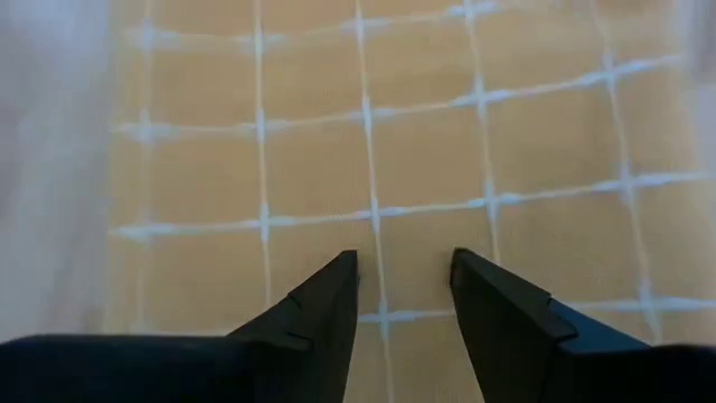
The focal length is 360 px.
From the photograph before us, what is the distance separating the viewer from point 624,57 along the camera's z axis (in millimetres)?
113

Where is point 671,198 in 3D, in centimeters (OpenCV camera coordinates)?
(9.0, -0.2, 10.4)

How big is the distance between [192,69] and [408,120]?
8.3 cm

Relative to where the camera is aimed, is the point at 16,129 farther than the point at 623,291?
Yes

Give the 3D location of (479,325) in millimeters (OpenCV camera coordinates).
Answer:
(27, 28, 84)

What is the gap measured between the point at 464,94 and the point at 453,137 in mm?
15

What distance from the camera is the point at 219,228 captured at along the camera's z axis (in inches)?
4.95

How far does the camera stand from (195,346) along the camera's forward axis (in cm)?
3.6

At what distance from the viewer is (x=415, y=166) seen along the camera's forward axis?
118 millimetres

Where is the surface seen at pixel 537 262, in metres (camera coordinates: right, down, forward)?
(0.052, 0.017, 0.106)

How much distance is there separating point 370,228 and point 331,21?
0.244 feet

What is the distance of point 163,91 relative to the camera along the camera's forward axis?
5.31 inches

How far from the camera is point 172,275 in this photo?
126 mm

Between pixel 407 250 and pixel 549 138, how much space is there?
5.7cm

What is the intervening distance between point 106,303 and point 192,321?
0.034 meters

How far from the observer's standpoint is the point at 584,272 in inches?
4.09

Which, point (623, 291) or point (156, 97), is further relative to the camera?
point (156, 97)

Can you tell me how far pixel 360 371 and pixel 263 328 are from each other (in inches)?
2.43

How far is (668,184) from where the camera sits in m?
0.105

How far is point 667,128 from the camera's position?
0.109 m

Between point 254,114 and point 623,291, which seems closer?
point 623,291
